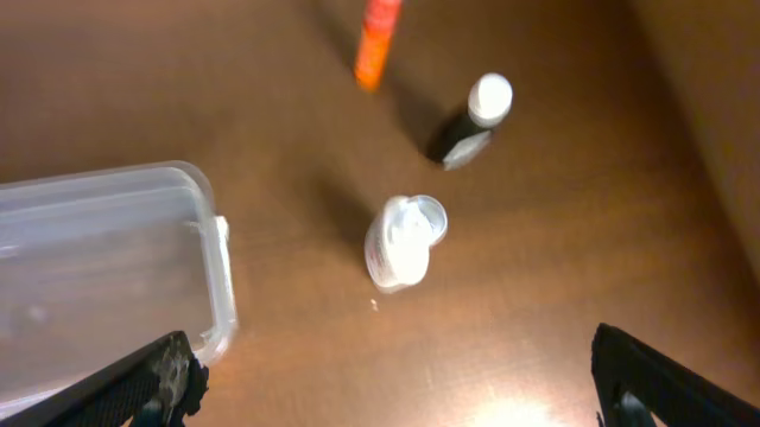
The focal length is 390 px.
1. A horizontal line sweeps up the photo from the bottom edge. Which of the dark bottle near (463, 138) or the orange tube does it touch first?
the dark bottle
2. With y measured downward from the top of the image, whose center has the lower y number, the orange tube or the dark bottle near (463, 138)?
the orange tube
